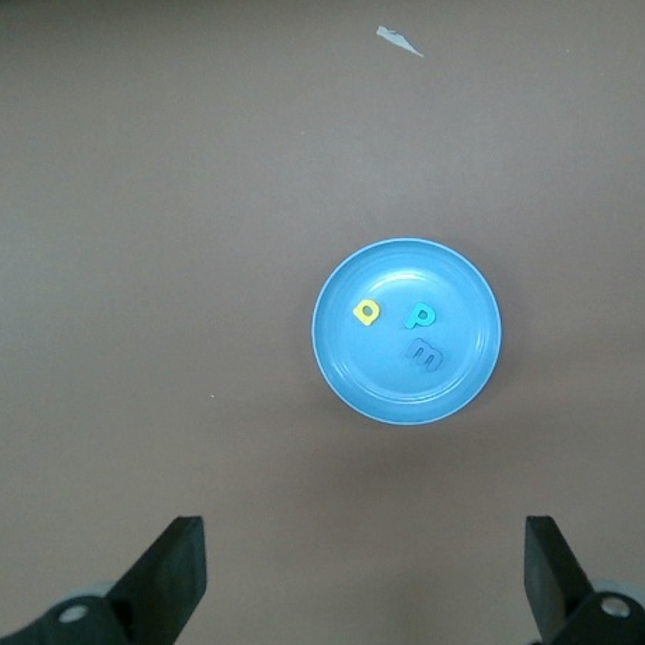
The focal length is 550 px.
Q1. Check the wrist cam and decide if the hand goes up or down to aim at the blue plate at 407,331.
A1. up

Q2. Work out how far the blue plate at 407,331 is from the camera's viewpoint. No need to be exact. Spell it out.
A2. fifty-nine centimetres

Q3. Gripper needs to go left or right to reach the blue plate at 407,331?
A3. right

